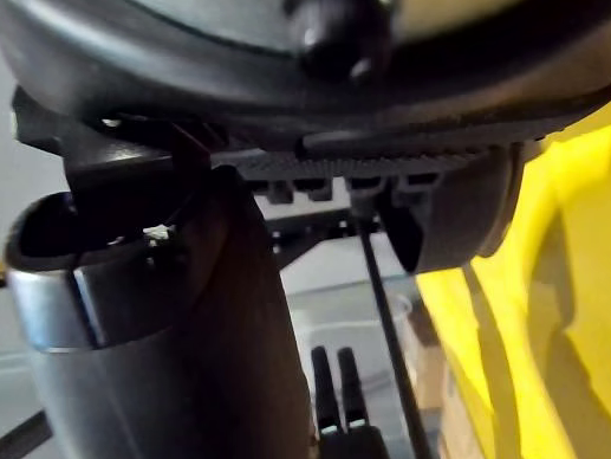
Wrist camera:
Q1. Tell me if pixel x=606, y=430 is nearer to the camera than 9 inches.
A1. yes

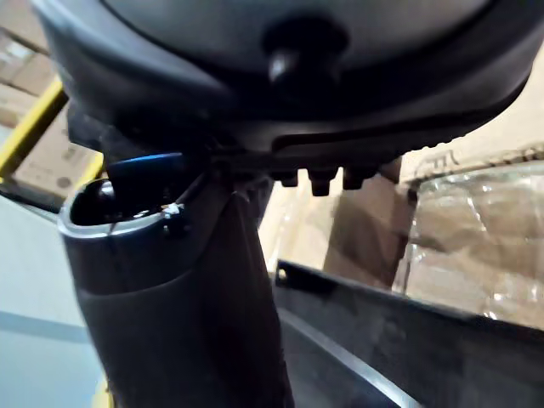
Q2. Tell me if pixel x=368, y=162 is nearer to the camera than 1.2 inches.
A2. no

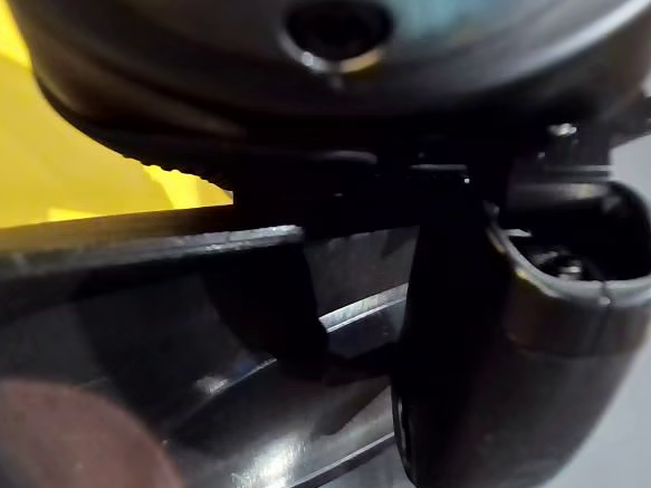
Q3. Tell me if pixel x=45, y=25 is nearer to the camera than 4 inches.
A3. yes

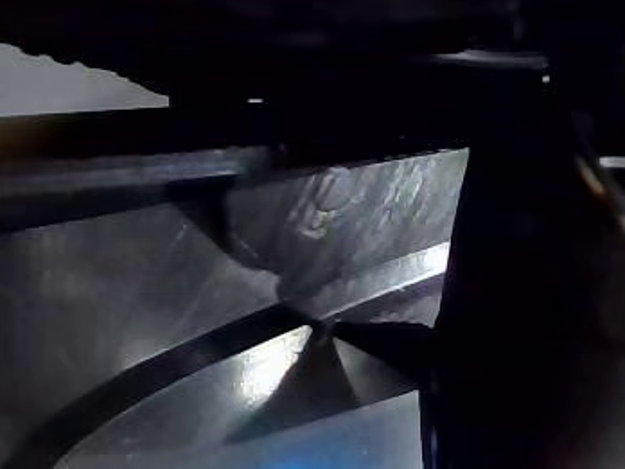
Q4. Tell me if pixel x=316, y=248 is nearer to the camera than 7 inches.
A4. yes

